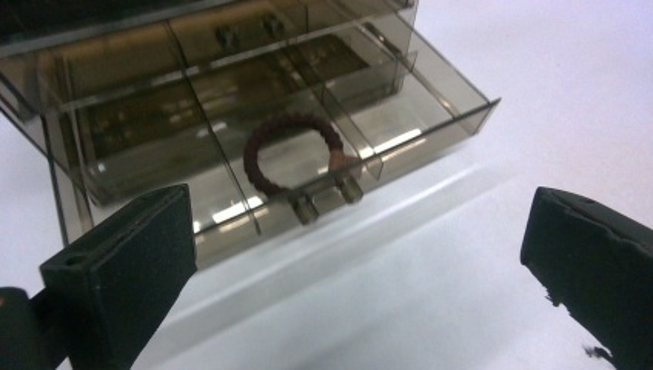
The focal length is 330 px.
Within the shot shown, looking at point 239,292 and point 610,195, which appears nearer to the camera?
point 239,292

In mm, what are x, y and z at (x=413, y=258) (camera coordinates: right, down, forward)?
(50, 41, 187)

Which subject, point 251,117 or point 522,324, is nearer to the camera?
point 522,324

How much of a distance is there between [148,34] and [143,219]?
0.400 ft

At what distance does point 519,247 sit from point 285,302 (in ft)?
0.45

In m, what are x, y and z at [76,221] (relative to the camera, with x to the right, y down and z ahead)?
(-0.116, 0.017, 0.154)

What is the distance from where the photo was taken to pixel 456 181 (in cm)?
21.9

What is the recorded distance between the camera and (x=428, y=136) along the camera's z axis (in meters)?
0.17

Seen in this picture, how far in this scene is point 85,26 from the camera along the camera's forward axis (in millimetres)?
141

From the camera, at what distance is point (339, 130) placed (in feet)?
0.81

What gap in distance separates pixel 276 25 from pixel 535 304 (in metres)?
0.20

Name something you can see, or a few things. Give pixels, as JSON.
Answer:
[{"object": "dark bracelet", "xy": [293, 154]}]

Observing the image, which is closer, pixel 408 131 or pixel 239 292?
pixel 239 292

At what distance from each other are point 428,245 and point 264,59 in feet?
0.48

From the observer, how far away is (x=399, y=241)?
0.19 metres

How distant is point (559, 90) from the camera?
10.94 inches

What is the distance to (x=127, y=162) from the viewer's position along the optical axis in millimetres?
194

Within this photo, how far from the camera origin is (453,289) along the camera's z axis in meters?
0.18
